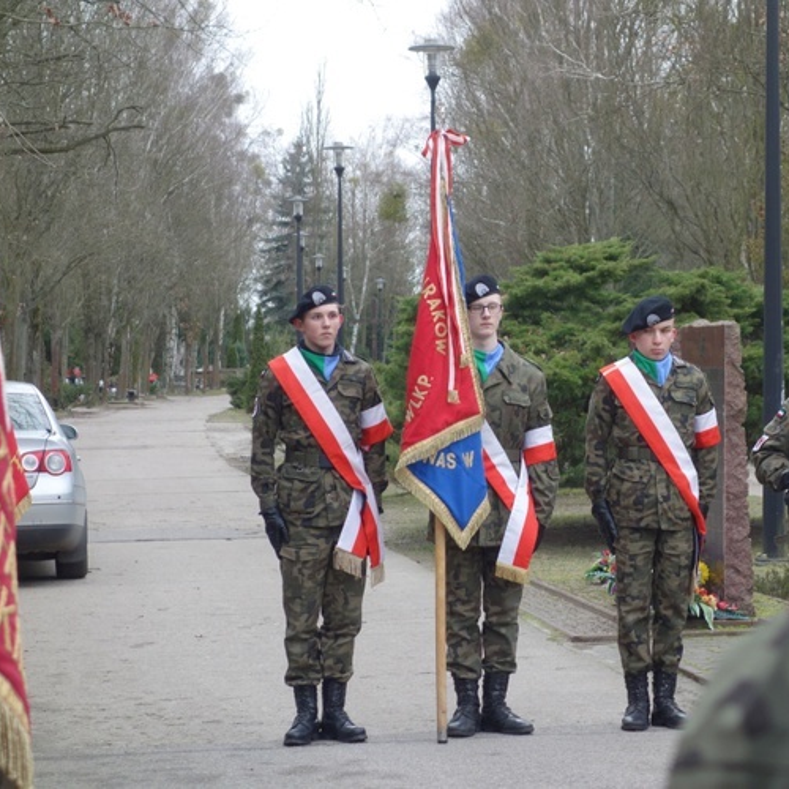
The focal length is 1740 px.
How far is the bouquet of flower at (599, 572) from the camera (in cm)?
1332.8
